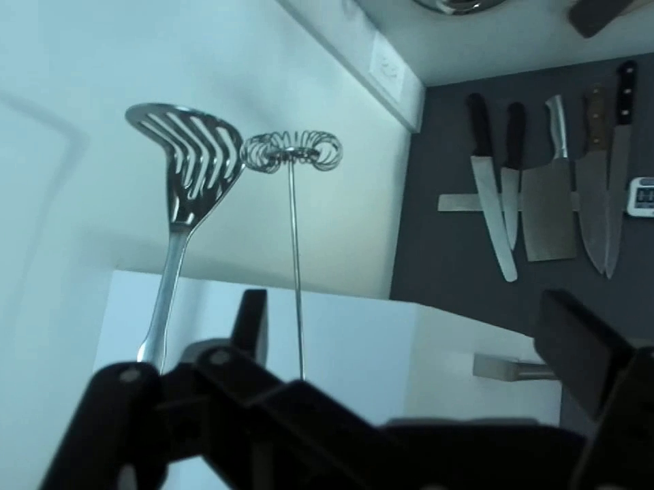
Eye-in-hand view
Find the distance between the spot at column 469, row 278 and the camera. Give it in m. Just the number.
0.89
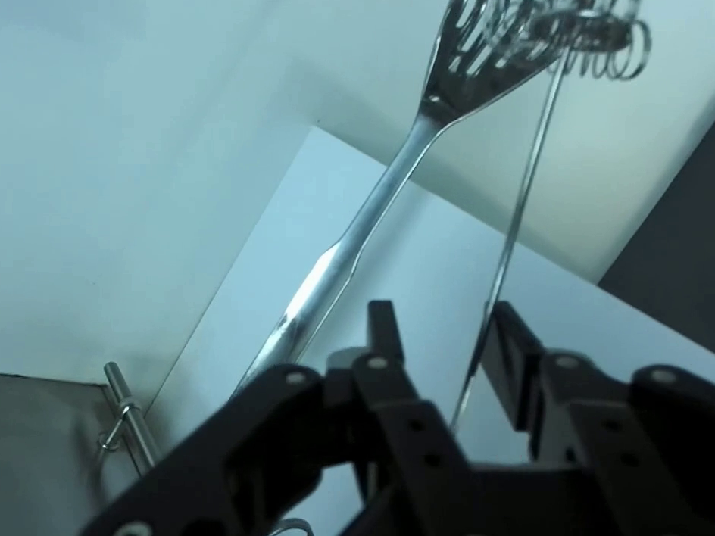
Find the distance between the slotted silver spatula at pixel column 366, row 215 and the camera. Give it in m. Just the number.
0.27
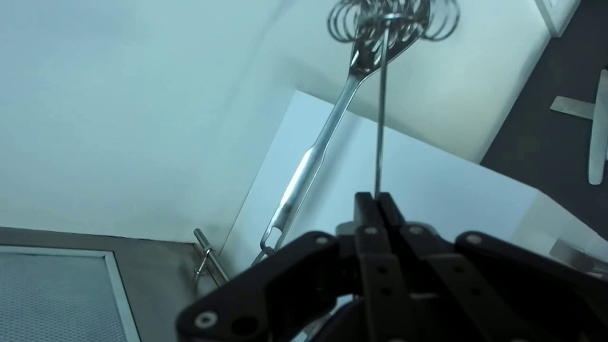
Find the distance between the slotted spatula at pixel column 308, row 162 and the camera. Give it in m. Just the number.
0.33
